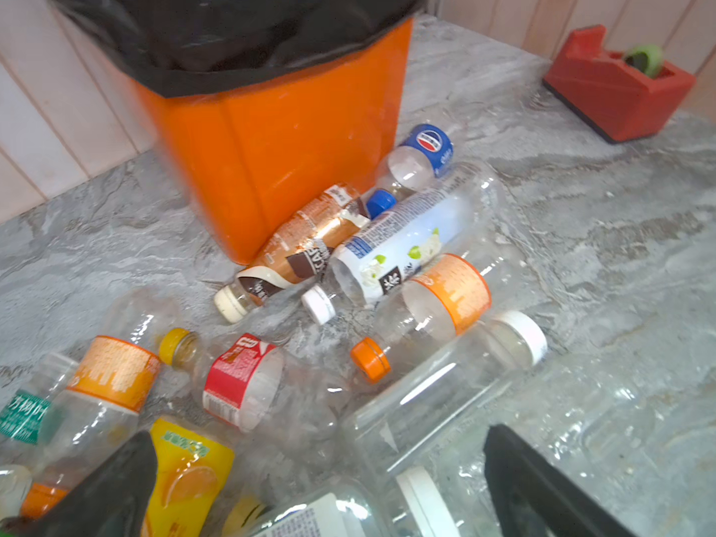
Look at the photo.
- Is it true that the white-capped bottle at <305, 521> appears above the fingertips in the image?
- no
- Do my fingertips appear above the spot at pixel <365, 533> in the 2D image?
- yes
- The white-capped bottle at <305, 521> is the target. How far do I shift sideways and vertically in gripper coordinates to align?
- left 6 millimeters, down 107 millimeters
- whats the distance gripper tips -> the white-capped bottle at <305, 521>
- 114 millimeters
